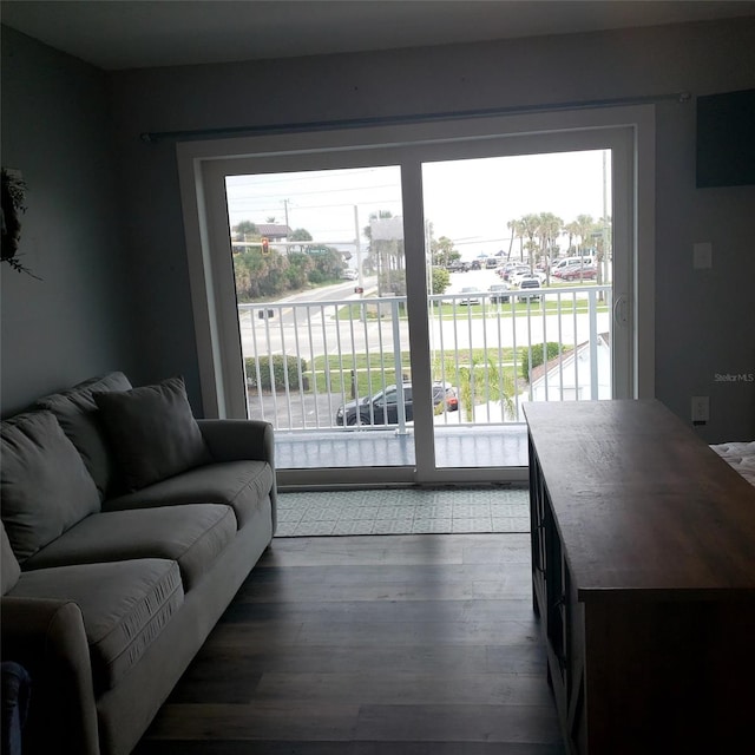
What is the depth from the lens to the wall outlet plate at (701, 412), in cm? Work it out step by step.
Opposite edges: (700, 396), (700, 425)
True size parallel to the image plane: about 15.6 cm
Apparent size = 425 - 396 = 29 px
Focal length: about 690 px
Depth = focal length * true size / apparent size = 690 * 15.6 / 29 = 371.2 cm
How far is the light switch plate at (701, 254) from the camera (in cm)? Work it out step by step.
Opposite edges: (702, 242), (702, 269)
True size parallel to the image plane: about 14.1 cm
Apparent size = 269 - 242 = 27 px
Depth = focal length * true size / apparent size = 690 * 14.1 / 27 = 360.3 cm
